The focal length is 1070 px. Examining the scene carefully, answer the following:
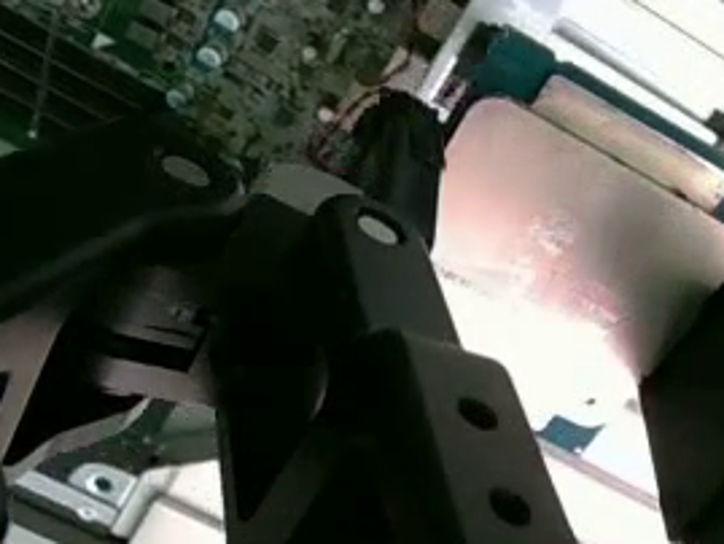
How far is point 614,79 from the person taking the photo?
378mm

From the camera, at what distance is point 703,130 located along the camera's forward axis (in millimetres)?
381

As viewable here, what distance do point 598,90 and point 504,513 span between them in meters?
0.07

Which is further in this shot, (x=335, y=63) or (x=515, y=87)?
(x=335, y=63)

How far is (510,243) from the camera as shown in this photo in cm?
14.8

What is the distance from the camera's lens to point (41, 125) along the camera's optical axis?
0.40 m

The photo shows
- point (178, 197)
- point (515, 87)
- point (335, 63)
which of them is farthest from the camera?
point (335, 63)

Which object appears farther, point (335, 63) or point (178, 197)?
point (335, 63)

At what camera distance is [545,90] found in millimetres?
138

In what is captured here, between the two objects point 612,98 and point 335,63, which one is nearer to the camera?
point 612,98

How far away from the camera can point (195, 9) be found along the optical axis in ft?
1.22

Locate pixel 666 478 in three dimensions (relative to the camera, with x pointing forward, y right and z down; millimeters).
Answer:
(142, 42, 28)

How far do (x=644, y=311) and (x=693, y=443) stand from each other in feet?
0.07

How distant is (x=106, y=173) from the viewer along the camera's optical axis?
0.345 feet

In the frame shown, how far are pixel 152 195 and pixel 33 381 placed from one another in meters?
0.02

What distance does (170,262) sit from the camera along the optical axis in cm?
10.7

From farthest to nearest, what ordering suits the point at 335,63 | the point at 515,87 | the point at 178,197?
the point at 335,63 → the point at 515,87 → the point at 178,197

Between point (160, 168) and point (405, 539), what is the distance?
4.8 cm

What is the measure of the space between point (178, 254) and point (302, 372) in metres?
0.02

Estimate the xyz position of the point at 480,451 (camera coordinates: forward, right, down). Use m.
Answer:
(0.083, 0.009, 0.014)

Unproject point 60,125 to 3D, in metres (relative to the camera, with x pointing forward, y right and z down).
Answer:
(0.399, -0.107, -0.052)

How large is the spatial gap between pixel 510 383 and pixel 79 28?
32.2 cm

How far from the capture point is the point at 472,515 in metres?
0.08
